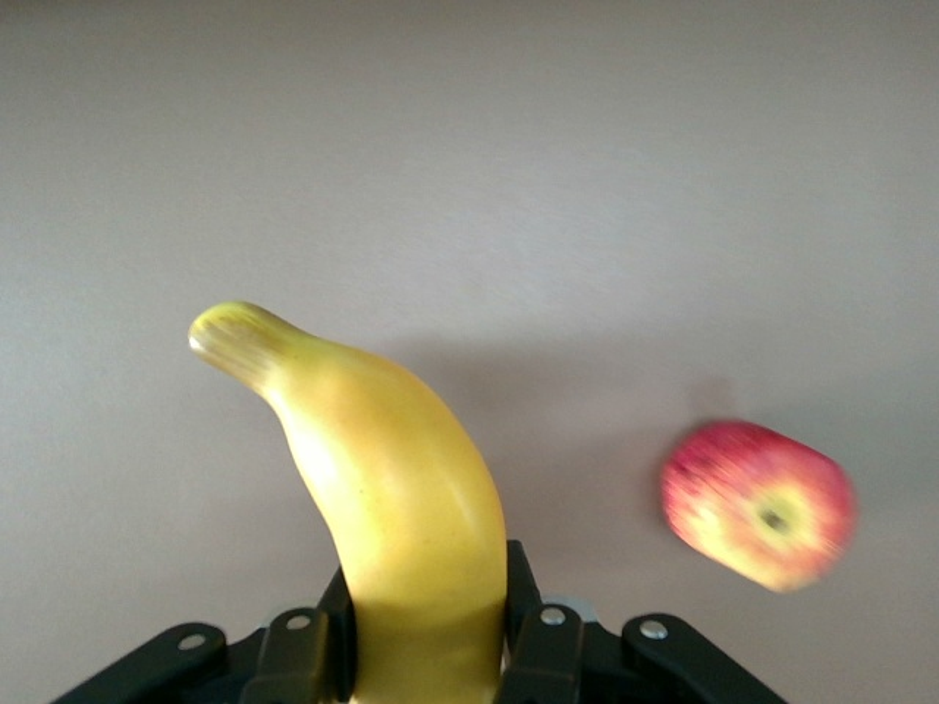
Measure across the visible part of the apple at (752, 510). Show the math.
True size ≈ 6.0 cm
Edges: (725, 565), (789, 438)
Size in pixels = √((789 − 725)² + (565 − 438)²) = 142 px
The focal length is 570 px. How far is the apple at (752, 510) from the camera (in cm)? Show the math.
Distance = focal length × true size / size in pixels = 570 × 6.0 / 142 = 24.1 cm
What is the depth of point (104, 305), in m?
0.293
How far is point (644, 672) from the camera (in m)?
0.101
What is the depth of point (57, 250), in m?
0.292
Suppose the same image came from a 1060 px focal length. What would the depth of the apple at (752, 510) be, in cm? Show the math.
Distance = focal length × true size / size in pixels = 1060 × 6.0 / 142 = 44.8 cm
